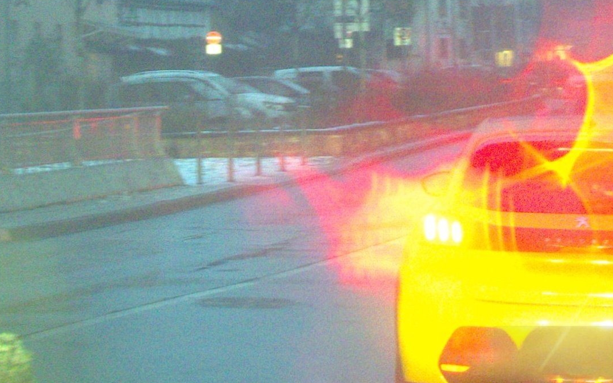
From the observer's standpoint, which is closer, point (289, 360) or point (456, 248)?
point (456, 248)

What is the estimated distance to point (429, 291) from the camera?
8.58 m

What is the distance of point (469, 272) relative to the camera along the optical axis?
8513mm

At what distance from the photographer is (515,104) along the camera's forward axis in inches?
330

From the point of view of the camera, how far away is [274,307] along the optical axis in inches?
547

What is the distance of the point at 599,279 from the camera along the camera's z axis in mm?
8315

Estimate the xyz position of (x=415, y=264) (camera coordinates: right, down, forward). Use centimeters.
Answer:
(48, 32, 872)

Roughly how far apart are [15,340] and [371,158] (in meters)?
26.3

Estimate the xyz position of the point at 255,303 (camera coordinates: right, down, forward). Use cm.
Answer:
(-37, 80, 1404)

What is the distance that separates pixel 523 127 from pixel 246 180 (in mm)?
20582

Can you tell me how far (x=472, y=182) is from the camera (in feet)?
29.1

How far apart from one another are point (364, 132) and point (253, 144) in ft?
6.57

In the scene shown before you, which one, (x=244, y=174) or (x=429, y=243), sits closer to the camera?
(x=429, y=243)

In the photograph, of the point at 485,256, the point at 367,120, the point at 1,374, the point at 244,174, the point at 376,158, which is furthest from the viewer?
the point at 367,120

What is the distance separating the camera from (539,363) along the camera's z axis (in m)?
8.31

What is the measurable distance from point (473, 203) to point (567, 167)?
451mm

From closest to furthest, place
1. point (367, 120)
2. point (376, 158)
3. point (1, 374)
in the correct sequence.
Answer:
point (1, 374), point (376, 158), point (367, 120)

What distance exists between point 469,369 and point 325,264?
8250mm

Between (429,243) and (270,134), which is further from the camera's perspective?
(270,134)

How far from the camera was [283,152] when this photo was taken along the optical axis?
3512 centimetres

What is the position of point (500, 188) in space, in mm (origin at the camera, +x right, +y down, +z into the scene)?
(832, -15, 8451)

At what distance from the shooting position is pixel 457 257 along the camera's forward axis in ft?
28.0

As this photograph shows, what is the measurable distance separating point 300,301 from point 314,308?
16cm
